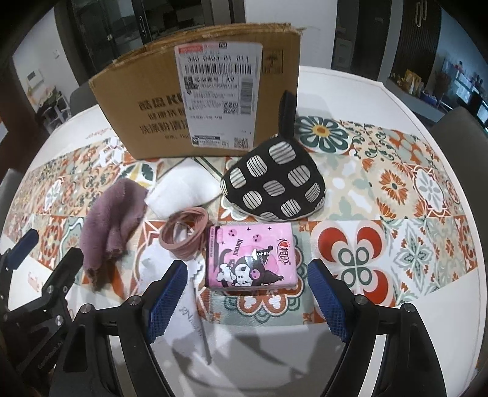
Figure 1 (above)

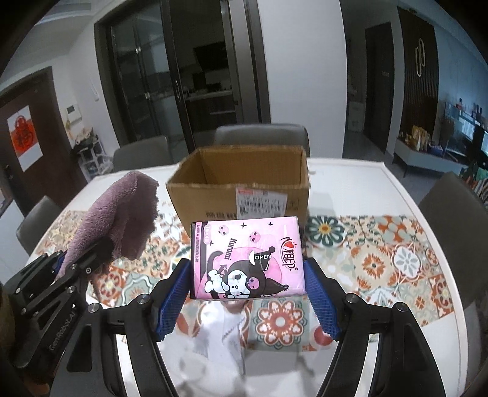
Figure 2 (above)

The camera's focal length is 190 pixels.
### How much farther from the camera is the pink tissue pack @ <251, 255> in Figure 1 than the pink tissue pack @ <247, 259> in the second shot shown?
1.0 inches

